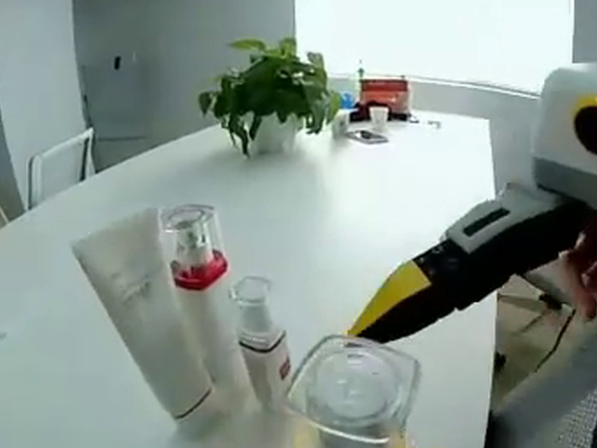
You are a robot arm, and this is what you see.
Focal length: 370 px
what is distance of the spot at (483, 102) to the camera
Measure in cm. About 202.7 centimetres.
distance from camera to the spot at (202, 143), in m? Roughly 1.318 metres.
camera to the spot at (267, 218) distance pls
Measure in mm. It's about 645 millimetres away.
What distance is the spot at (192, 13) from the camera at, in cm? It's roughly 254.2 centimetres from the lens.
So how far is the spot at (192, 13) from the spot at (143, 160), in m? Around 2.027 metres.
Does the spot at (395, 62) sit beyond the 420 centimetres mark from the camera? No.
